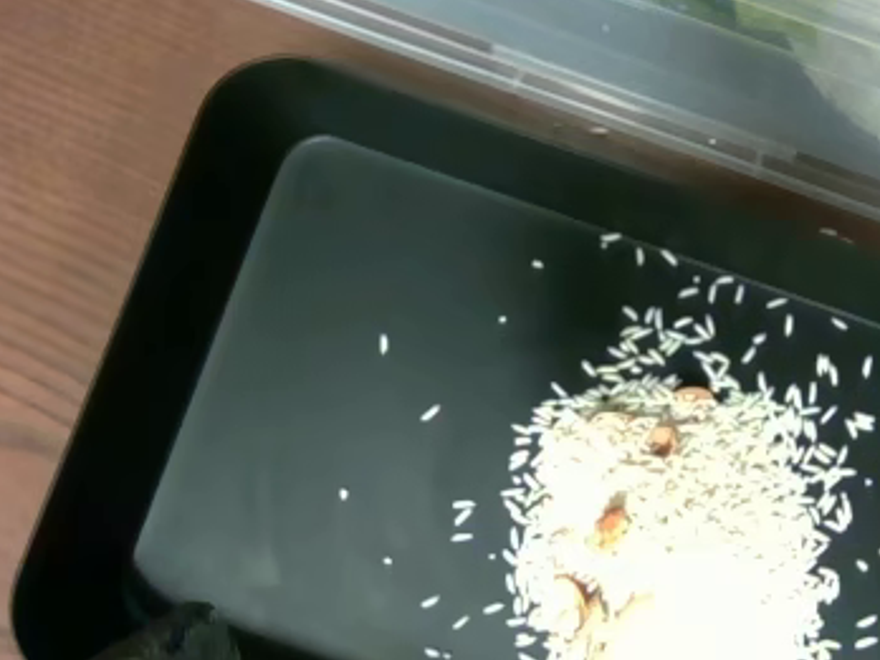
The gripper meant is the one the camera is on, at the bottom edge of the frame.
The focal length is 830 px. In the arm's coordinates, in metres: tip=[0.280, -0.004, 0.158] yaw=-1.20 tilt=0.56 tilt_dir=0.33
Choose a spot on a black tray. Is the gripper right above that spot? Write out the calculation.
Black tray: at (383, 238)
Where the gripper would land: (542, 515)
Gap right in the picture ≈ -0.053 m
Gap up in the picture ≈ 0.087 m
Picture right, in the arm's axes = (cos(yaw), sin(yaw)) = (cos(-1.20), sin(-1.20)) = (0.362, -0.932)
Picture up, in the arm's axes = (-sin(yaw), cos(yaw)) = (0.932, 0.362)
Move = gap right × picture right + gap up × picture up = -0.053 × (0.362, -0.932) + 0.087 × (0.932, 0.362) = (0.062, 0.081) m
New position = tip + move = (0.280, -0.004) + (0.062, 0.081) = (0.342, 0.077) m
Length of the move = √(0.062² + 0.081²) = 0.102 m
Lined up (within 0.02 m)? 0.102 ≥ 0.02, so no
